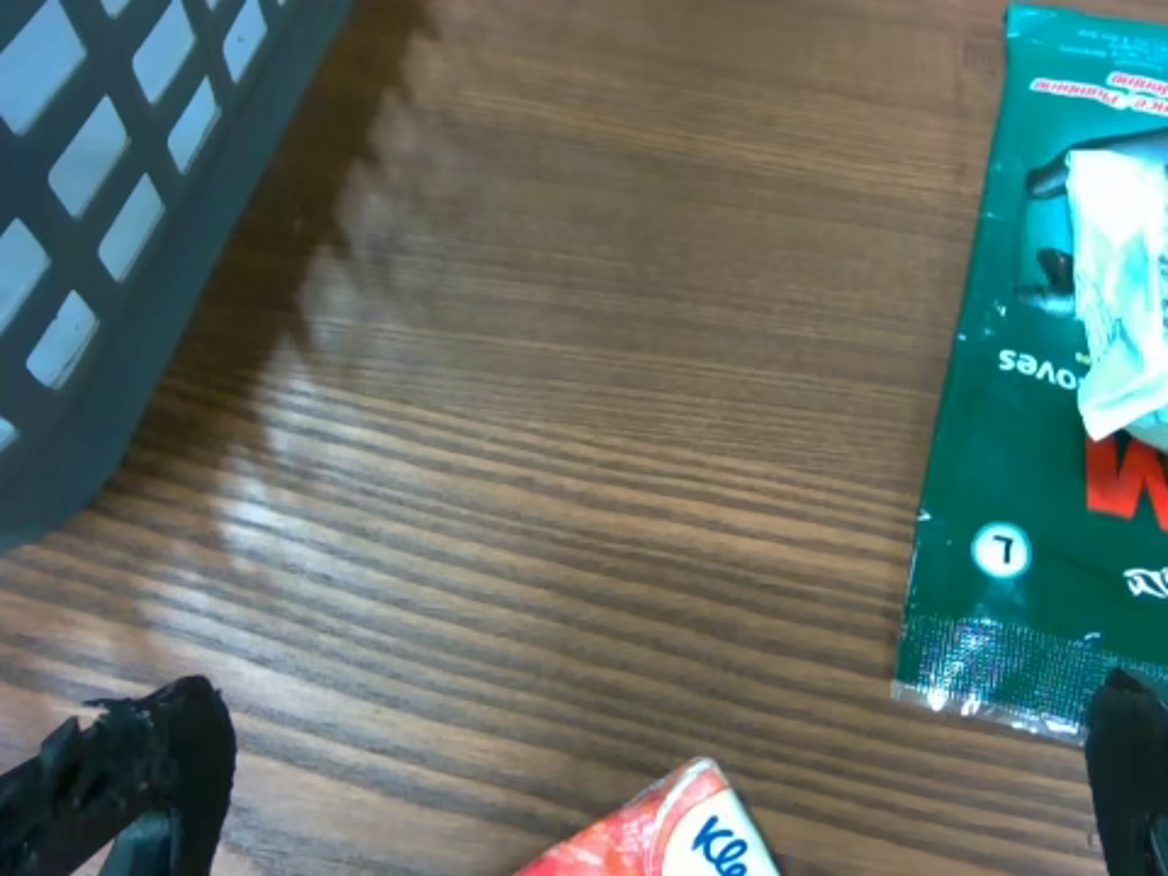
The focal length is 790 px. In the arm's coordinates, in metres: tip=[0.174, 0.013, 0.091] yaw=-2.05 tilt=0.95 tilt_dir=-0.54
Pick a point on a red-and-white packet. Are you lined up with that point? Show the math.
Red-and-white packet: at (680, 835)
Spot straight below the gripper: (634, 787)
Gap right in the picture ~ 0.010 m
Gap up in the picture ~ -0.011 m
Picture right, in the arm's axes = (cos(yaw), sin(yaw)) = (cos(-2.05), sin(-2.05)) = (-0.461, -0.887)
Picture up, in the arm's axes = (-sin(yaw), cos(yaw)) = (0.887, -0.461)
Move = gap right * picture right + gap up * picture up = 0.010 * (-0.461, -0.887) + (-0.011) * (0.887, -0.461) = (-0.014, -0.004) m
Target = tip + move = (0.174, 0.013) + (-0.014, -0.004) = (0.160, 0.009) m
Length of the move = sqrt((-0.014)**2 + (-0.004)**2) = 0.015 m
Lined up (within 0.02 m)? 0.015 < 0.02, so yes
